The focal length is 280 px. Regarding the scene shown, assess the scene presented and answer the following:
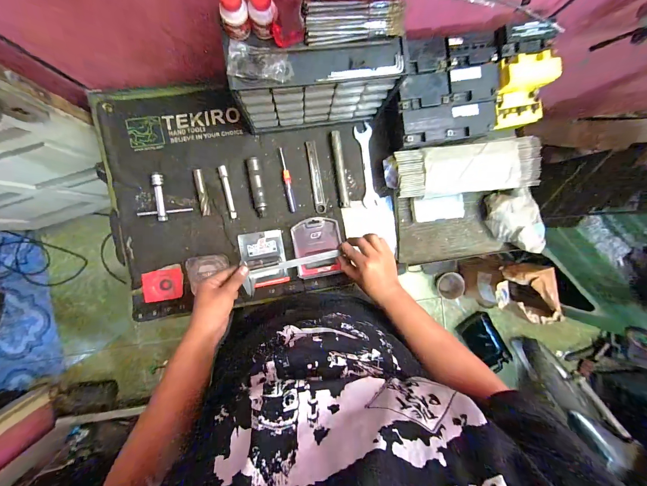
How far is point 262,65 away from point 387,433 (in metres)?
0.505

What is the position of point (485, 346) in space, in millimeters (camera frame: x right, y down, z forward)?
(879, 561, 1502)

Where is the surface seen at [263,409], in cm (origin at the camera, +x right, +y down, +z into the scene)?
(-5.6, 15.6, 25.9)

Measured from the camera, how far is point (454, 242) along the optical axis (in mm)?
706

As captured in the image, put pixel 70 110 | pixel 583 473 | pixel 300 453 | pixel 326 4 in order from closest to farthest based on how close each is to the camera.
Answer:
pixel 300 453, pixel 326 4, pixel 70 110, pixel 583 473

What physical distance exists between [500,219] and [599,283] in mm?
730

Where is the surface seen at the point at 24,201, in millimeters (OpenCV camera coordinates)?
(-1048, -145, 967)

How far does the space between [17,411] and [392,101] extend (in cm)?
182.8

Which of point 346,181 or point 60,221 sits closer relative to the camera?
point 346,181

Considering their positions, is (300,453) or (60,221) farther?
(60,221)

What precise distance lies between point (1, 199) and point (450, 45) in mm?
1370

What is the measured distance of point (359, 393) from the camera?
0.290m

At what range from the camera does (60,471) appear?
37.54 inches

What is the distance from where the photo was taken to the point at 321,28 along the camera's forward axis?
0.437 m

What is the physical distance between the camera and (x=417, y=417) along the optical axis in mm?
246

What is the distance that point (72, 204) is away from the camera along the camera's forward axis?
1.152 m

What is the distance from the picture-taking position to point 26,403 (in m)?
1.186

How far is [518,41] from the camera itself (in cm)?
56.1

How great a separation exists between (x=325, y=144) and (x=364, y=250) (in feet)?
0.974

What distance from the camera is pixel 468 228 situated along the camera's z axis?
2.314 feet

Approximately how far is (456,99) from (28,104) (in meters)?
0.821

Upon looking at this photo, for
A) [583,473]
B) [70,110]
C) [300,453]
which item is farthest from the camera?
[583,473]

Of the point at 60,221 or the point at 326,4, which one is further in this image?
the point at 60,221
